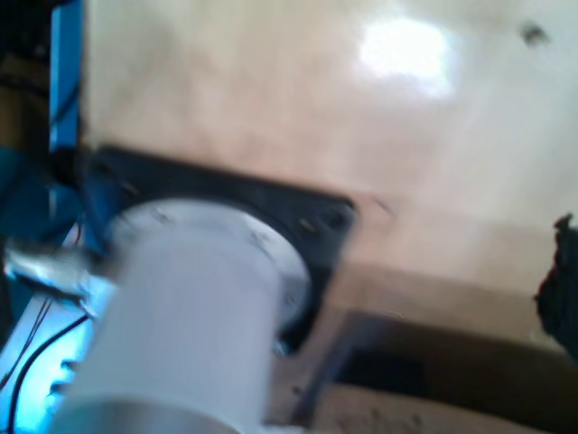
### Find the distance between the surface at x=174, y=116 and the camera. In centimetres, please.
27.5 centimetres

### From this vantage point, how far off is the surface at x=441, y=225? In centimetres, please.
30.4 centimetres

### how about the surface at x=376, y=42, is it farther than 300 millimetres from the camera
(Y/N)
N

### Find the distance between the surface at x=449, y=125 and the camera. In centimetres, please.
26.4 centimetres

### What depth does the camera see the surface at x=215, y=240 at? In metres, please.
0.281 metres

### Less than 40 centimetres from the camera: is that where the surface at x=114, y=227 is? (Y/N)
Y

